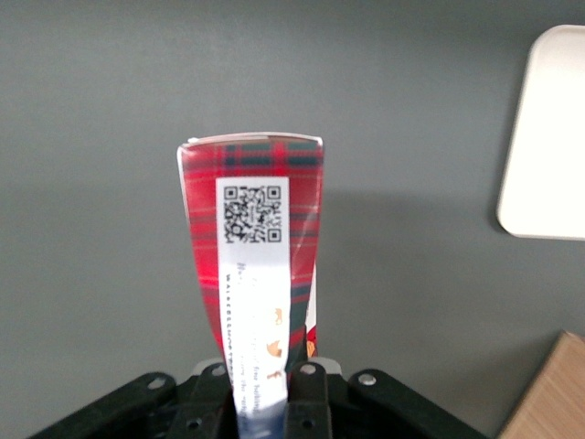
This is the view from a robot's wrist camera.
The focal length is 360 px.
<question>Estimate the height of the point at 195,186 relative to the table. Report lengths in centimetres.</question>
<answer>38.4</answer>
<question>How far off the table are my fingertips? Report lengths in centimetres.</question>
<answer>33.3</answer>
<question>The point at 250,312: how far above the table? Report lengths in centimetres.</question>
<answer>39.1</answer>
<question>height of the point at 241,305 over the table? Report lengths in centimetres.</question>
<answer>39.1</answer>
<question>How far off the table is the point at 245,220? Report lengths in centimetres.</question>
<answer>38.8</answer>
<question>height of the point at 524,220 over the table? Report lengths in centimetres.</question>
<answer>0.0</answer>
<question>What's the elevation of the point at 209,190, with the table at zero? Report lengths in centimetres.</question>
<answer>38.5</answer>
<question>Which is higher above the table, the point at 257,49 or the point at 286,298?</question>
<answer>point at 286,298</answer>
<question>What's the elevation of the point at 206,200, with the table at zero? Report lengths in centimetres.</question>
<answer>38.6</answer>
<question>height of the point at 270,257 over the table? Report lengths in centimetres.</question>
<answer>38.9</answer>
